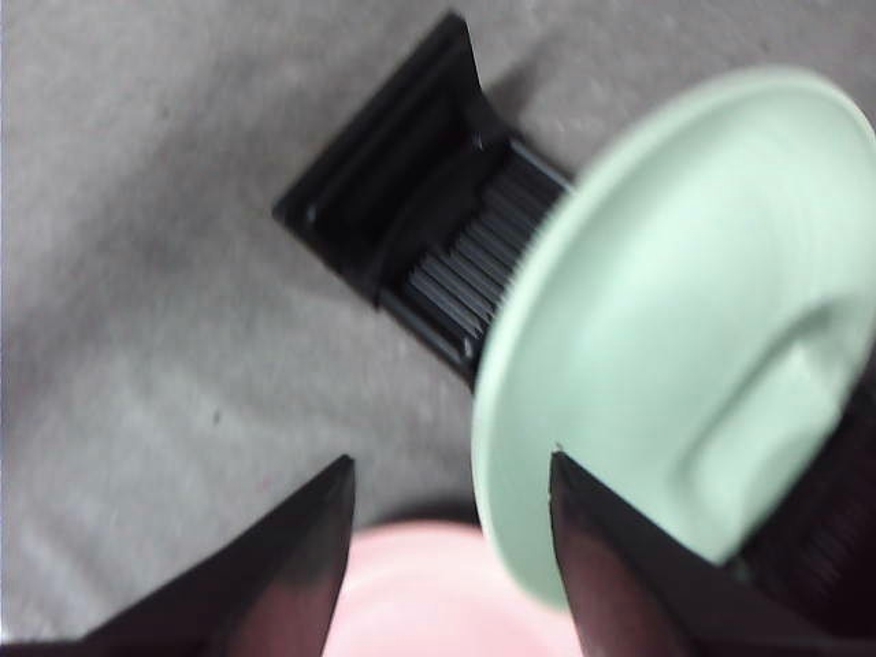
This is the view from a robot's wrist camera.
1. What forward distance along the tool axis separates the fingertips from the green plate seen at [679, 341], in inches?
roughly 4.6in
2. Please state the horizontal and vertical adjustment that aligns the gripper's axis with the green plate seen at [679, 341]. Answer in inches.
right: 3.5in; down: 0.8in
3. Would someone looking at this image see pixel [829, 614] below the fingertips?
yes
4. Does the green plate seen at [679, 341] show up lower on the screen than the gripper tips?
no
